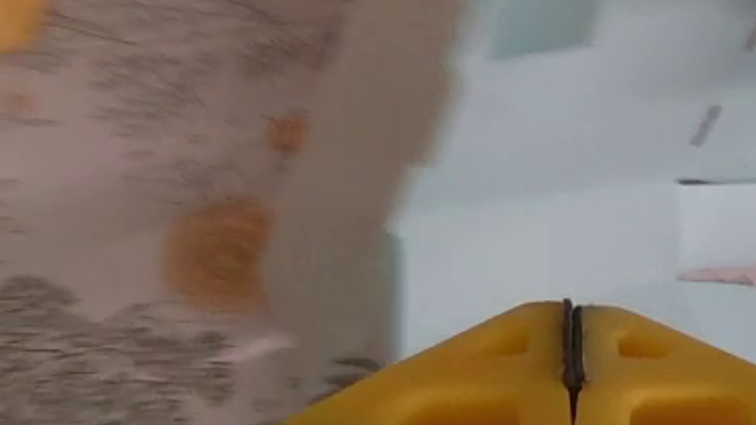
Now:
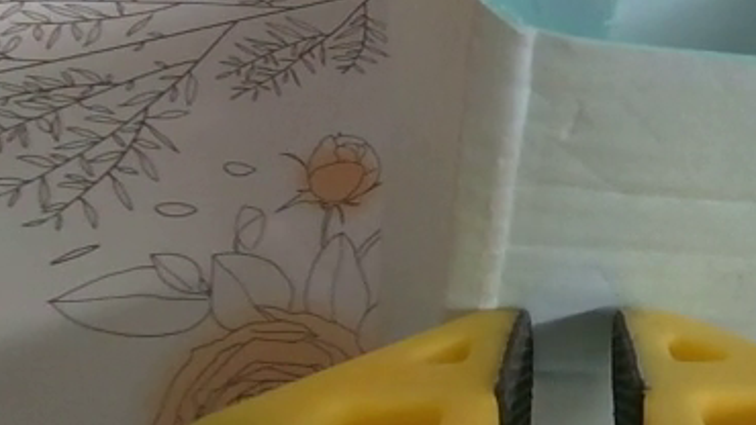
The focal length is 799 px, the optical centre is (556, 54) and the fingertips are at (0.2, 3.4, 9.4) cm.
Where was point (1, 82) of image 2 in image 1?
[114, 55]
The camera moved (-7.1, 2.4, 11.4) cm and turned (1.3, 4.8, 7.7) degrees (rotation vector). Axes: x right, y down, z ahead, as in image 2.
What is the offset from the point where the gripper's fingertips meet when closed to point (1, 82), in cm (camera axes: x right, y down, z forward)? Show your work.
Match in image 1: (114, 55)
Lens distortion: small
Corrected for the turn = (114, 55) rotated by (-1.3, -4.8, -7.7) degrees = (27, 141)
Disparity in y = 141 - 82 = 59 px
Pixels from centre = 141 - 54 = 87 px
Depth = (focal length * move down - pixels from centre * move ahead) / disparity = (799 * 2.4 - 87 * 11.4) / 59 = (1917.6 - 991.8) / 59 = 925.8 / 59 = 15.7 cm
Right of the camera: about -11.1 cm
Down from the camera: about 0.6 cm
From the fingertips = (right, down, depth) - fingertips = (-11.1, 0.6, 15.7) - (0.2, 3.4, 9.4) = (-11.3, -2.8, 6.3) cm
Is that point where the fingertips would close? no
